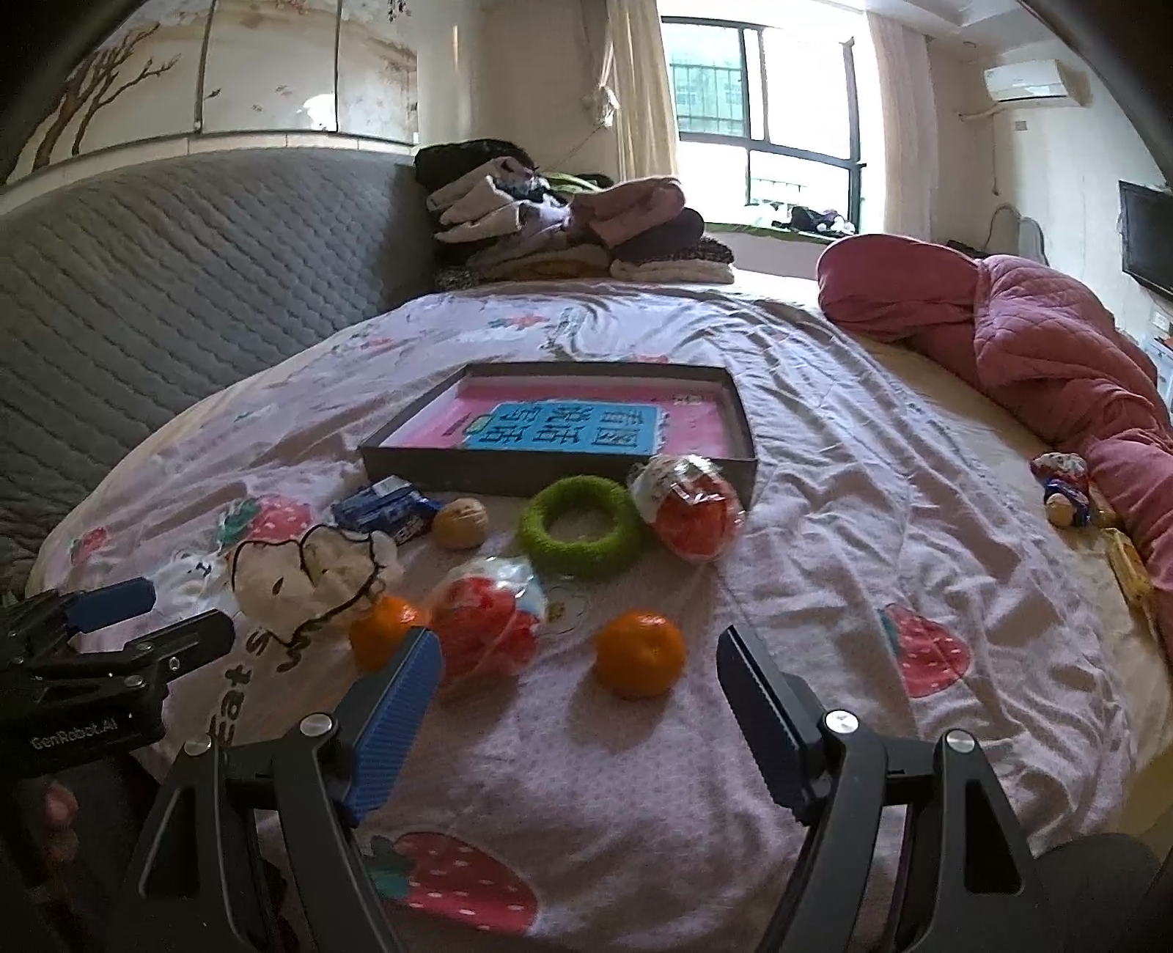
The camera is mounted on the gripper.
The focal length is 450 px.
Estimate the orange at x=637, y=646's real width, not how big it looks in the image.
38mm or so.
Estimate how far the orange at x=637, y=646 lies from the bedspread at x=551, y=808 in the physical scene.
Close to 75mm.
